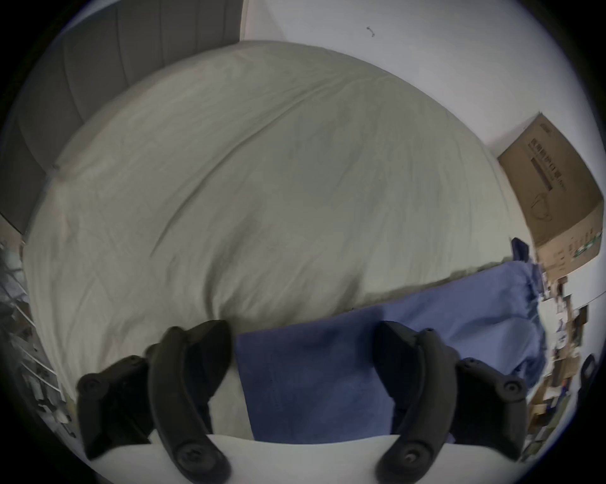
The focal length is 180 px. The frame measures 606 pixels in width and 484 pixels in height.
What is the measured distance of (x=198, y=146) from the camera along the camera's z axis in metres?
0.128

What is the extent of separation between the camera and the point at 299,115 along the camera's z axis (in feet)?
0.546

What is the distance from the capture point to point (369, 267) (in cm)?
11.5

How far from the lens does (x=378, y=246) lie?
0.401 ft

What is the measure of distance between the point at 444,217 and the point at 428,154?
114 millimetres

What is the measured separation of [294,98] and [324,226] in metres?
0.190

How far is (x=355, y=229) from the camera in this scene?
0.124 metres

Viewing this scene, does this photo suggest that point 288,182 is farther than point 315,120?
No

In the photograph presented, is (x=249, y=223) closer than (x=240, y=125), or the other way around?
(x=249, y=223)

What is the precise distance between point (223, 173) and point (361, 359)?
0.163 m

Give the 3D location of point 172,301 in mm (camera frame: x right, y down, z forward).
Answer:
(-78, 35, 85)

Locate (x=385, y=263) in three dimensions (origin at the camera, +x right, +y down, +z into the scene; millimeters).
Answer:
(58, 14, 118)

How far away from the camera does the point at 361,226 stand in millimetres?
125

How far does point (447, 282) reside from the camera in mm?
125

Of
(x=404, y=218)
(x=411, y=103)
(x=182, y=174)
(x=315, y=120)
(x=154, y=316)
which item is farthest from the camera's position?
(x=411, y=103)

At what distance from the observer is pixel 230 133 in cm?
13.9

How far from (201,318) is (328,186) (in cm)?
12.6

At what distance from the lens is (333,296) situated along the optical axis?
0.340 ft

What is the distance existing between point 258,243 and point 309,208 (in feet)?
0.141

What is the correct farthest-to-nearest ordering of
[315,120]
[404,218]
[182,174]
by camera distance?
[315,120] > [404,218] > [182,174]

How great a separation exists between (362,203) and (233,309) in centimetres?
11.8

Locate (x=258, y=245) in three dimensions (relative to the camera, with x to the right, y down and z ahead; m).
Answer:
(-0.027, 0.002, 0.107)

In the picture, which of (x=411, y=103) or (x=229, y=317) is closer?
(x=229, y=317)
